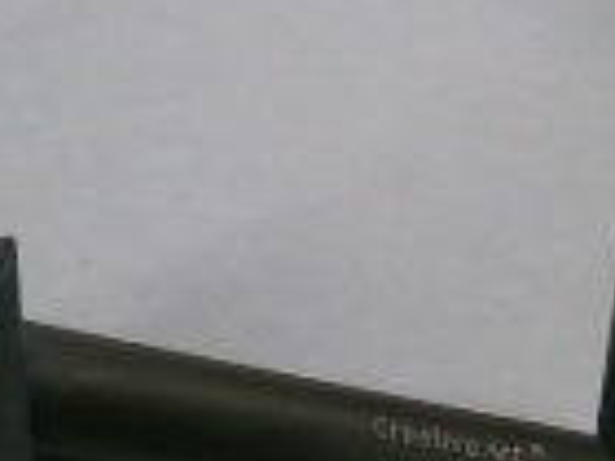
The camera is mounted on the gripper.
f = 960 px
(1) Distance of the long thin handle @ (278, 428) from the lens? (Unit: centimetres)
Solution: About 14.7 centimetres from the camera.
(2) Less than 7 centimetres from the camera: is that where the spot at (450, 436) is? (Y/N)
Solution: N
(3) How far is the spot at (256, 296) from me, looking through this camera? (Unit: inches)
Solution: Close to 6.9 inches.
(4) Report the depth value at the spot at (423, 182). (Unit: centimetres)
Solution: It's about 20.2 centimetres away.
